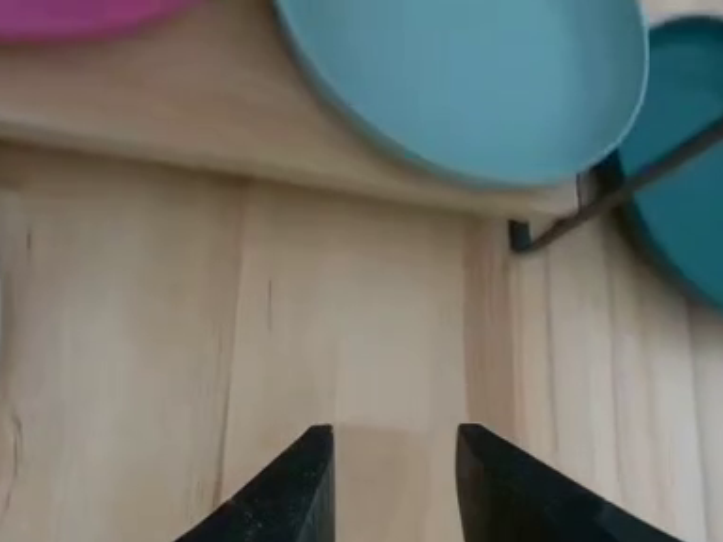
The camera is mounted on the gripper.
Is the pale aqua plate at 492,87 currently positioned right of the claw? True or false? True.
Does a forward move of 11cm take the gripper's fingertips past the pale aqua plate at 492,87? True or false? False.
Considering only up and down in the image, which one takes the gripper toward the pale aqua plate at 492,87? up
